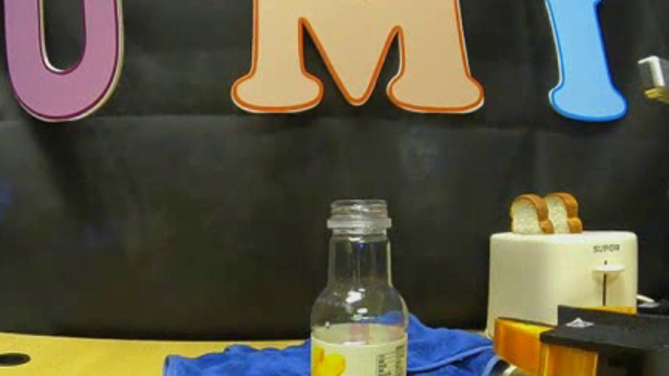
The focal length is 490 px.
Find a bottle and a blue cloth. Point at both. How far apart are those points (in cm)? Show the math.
Bottle: at (360, 307), depth ≈ 27.2 cm
Blue cloth: at (450, 353), depth ≈ 43.7 cm
Difference across the image ≈ 14.6 cm
Depth difference = 43.7 - 27.2 = 16.5 cm
Distance = √(difference across the image² + depth difference²) = √(14.6² + 16.5²) = 22.0 cm
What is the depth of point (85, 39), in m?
0.558
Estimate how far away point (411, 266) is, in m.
0.632
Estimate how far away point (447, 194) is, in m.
0.627
